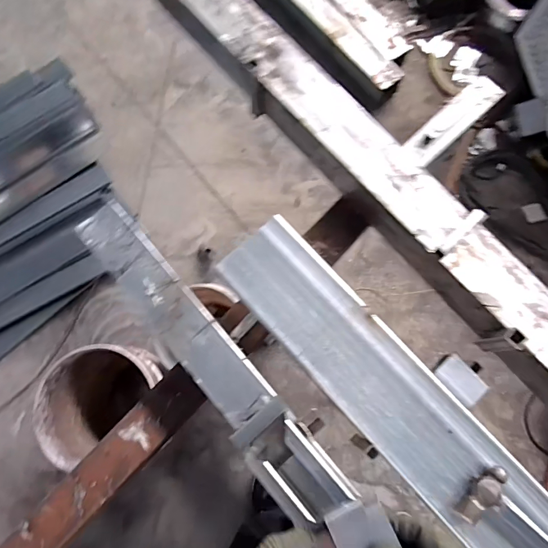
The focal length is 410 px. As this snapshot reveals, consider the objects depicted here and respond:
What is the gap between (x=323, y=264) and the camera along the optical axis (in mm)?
699

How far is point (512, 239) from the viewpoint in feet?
4.454

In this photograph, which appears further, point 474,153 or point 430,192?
point 474,153

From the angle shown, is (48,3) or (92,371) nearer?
(92,371)

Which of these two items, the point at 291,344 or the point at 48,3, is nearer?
the point at 291,344

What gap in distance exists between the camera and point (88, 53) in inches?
62.13

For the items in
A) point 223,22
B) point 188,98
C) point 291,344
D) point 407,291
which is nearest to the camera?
point 291,344

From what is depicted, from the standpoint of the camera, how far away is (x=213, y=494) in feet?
4.306

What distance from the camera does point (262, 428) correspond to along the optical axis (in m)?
0.608

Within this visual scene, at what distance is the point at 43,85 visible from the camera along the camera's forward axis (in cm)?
141.8

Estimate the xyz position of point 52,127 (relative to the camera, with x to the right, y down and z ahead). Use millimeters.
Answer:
(-778, -513, 1437)

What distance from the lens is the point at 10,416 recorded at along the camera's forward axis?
1.339 meters

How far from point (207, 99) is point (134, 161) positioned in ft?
1.193

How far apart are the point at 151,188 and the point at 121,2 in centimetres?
80.8

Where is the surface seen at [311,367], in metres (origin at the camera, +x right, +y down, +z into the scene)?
(0.061, 0.152, 0.662)

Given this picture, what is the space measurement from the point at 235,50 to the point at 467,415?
746 millimetres

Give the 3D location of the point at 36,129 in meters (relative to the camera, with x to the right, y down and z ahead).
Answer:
(-0.828, -0.506, 1.429)

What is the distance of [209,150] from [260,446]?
46.41 inches

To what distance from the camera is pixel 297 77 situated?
29.23 inches

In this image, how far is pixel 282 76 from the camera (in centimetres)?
74.2

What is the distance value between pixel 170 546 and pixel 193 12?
1.428 metres

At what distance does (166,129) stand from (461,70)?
1141mm

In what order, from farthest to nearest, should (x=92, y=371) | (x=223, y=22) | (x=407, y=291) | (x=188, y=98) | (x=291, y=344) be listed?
(x=188, y=98)
(x=407, y=291)
(x=92, y=371)
(x=223, y=22)
(x=291, y=344)
